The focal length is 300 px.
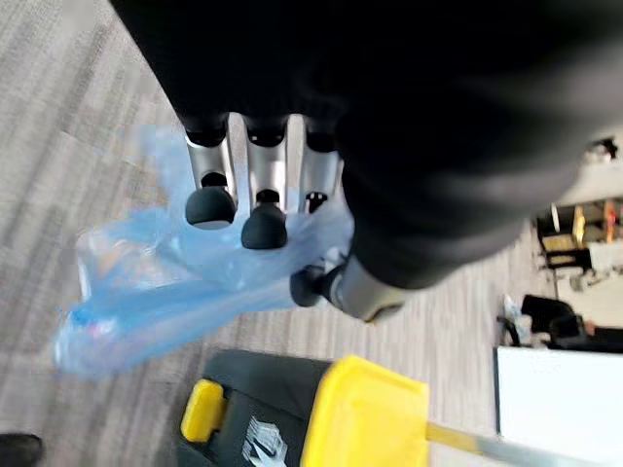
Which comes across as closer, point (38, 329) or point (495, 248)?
point (495, 248)

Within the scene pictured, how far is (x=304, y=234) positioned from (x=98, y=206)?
564 millimetres

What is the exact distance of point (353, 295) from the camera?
0.342 feet

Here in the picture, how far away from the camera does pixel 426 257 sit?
0.071 meters

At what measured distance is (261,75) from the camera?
0.074m

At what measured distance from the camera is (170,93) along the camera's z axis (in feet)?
0.305

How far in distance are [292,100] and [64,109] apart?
0.666 metres

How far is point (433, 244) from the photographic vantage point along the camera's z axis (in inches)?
2.66

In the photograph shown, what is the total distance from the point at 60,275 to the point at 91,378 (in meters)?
0.178

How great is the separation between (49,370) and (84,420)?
0.101 meters

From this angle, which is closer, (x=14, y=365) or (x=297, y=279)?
(x=297, y=279)

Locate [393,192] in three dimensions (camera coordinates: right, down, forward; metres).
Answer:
(0.016, -0.012, 0.063)

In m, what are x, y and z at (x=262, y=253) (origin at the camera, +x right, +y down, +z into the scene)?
(-0.027, 0.001, 0.148)

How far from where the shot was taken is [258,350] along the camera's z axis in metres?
0.750

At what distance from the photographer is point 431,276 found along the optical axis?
79mm

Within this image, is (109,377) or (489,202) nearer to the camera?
(489,202)

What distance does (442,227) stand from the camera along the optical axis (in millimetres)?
63
